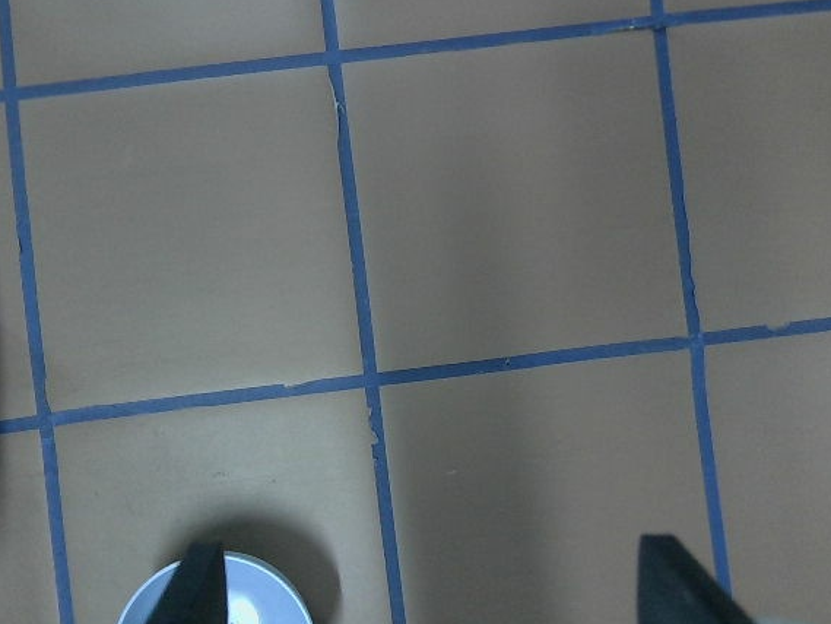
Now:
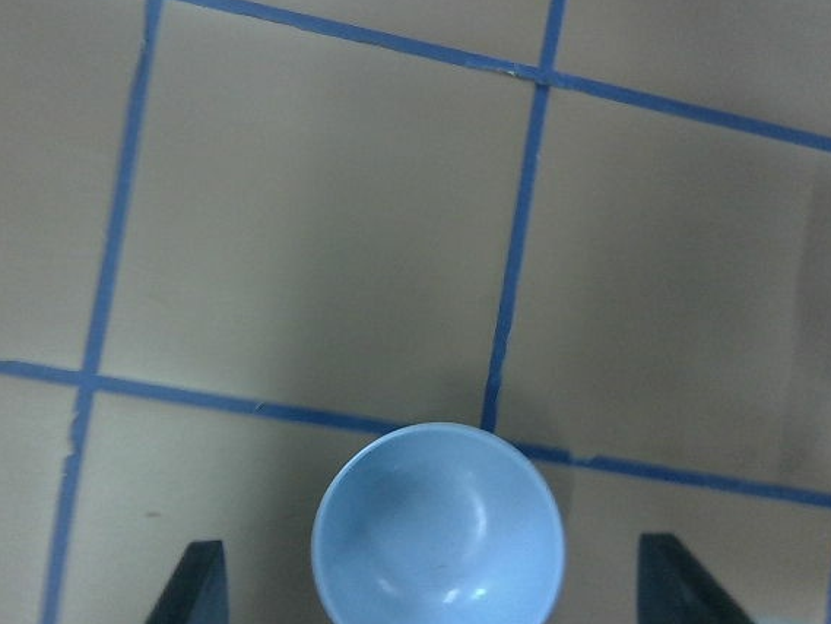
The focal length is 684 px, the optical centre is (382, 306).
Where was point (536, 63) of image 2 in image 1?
[649, 12]
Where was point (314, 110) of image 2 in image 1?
[482, 112]
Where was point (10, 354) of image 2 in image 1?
[307, 377]
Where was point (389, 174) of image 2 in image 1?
[556, 143]
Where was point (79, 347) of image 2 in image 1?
[357, 355]
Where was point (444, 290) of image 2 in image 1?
[630, 222]
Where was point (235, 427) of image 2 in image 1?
[496, 383]
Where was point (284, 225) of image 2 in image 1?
[485, 211]
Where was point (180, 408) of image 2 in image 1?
[448, 381]
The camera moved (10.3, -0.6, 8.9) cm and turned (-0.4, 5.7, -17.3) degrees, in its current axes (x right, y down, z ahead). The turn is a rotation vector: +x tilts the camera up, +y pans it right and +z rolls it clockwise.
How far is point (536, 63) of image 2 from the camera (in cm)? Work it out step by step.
Same point in image 1: (649, 12)
Lens distortion: small
With the camera's turn undone = (649, 12) rotated by (0.4, -5.7, 17.3) degrees = (647, 97)
Shift in x = 647 - 536 = 111 px
Pixels from centre = 647 - 382 = 265 px
Depth = (focal length * move right - pixels from centre * move ahead) / shift = (684 * 10.3 - 265 * 8.9) / 111 = (7045.2 - 2358.5) / 111 = 4686.7 / 111 = 42.2 cm
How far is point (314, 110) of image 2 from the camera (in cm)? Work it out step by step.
Same point in image 1: (482, 112)
Lens distortion: small
With the camera's turn undone = (482, 112) rotated by (0.4, -5.7, 17.3) degrees = (467, 138)
Shift in x = 467 - 314 = 153 px
Pixels from centre = 467 - 382 = 85 px
Depth = (focal length * move right - pixels from centre * move ahead) / shift = (684 * 10.3 - 85 * 8.9) / 153 = (7045.2 - 756.5) / 153 = 6288.7 / 153 = 41.1 cm
